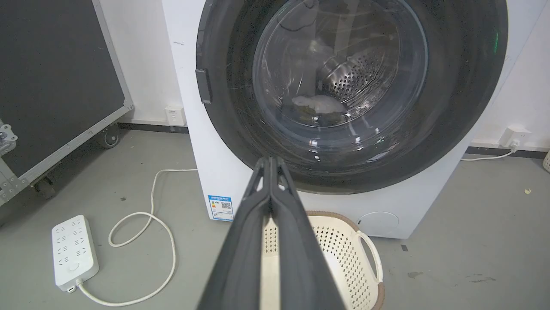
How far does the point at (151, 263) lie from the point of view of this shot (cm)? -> 58.7 cm.
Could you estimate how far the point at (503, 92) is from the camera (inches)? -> 33.4 in.
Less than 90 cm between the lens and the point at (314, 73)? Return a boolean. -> True
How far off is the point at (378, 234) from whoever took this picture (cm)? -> 62.3 cm.
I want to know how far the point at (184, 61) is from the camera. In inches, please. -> 15.6 in.
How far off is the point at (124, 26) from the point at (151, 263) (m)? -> 0.969 m.
